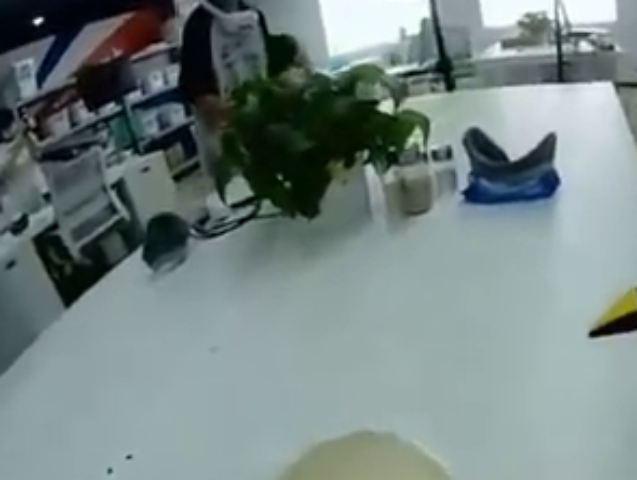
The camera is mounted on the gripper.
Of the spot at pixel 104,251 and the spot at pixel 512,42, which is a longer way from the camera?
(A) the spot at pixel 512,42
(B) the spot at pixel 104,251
(A) the spot at pixel 512,42
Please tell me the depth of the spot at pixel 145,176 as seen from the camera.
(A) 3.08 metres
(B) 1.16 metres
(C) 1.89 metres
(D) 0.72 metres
(A) 3.08 metres
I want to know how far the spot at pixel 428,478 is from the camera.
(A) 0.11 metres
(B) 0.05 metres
(A) 0.11 metres
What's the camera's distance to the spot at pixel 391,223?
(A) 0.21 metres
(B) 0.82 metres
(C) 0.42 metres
(B) 0.82 metres
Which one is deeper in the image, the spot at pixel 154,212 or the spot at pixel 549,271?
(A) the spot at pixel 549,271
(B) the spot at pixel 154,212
(B) the spot at pixel 154,212
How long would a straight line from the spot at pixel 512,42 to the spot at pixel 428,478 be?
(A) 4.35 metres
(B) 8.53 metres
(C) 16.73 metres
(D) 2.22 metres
(A) 4.35 metres
